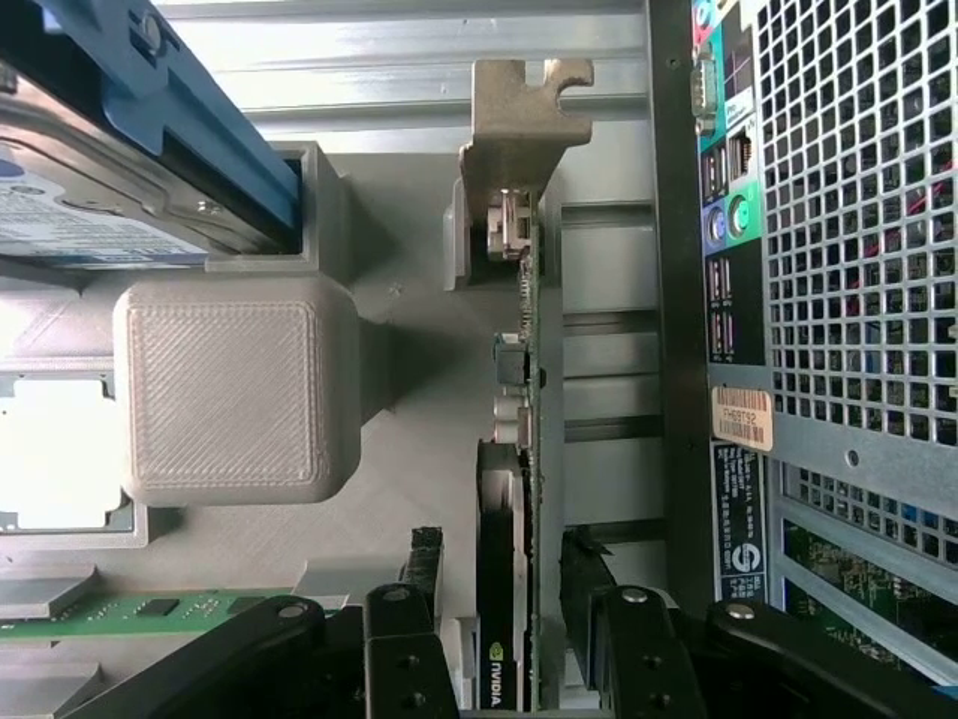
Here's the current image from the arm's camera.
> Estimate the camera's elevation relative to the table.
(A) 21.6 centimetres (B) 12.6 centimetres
A
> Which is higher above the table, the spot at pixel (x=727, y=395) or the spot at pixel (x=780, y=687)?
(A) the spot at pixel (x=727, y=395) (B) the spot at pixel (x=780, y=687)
B
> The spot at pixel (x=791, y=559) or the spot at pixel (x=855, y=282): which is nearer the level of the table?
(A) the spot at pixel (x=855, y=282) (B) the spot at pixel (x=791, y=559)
B
